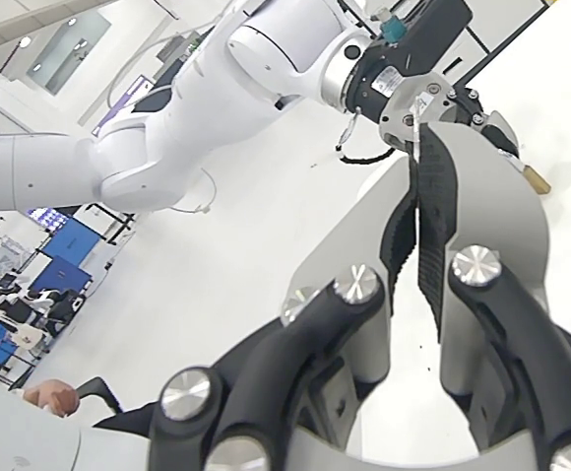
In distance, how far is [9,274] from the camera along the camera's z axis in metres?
5.154

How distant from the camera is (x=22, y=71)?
19.972ft

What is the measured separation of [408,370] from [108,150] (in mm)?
377

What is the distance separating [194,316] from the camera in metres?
3.332

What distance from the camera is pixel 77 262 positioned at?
17.514 feet

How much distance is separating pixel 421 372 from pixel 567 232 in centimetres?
16.9

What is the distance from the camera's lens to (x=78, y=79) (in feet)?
20.228

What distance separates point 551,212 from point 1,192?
0.537m

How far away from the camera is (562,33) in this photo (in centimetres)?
47.8

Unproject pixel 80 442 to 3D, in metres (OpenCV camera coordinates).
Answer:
(-0.186, 0.190, 0.510)

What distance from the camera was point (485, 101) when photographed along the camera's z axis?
55.2 cm

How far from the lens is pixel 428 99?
14.96 inches

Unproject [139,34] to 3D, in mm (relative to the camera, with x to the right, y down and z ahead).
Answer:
(-1799, -2495, 5984)

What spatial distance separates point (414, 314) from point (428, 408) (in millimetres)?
98

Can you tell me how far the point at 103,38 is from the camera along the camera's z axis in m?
5.998

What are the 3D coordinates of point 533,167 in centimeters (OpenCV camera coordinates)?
(23.8, -6.3, 40.9)
